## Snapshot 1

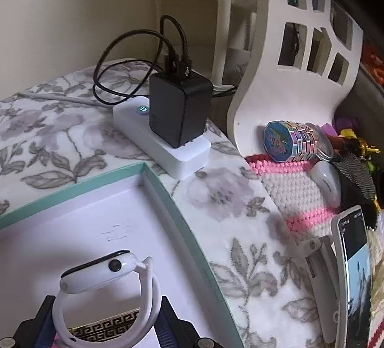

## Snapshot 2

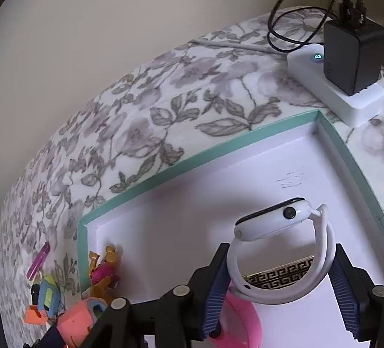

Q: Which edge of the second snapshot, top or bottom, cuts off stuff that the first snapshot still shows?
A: top
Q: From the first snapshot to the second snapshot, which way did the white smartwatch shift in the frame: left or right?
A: right
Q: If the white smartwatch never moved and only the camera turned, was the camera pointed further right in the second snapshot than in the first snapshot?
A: no
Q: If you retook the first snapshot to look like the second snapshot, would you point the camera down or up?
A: down
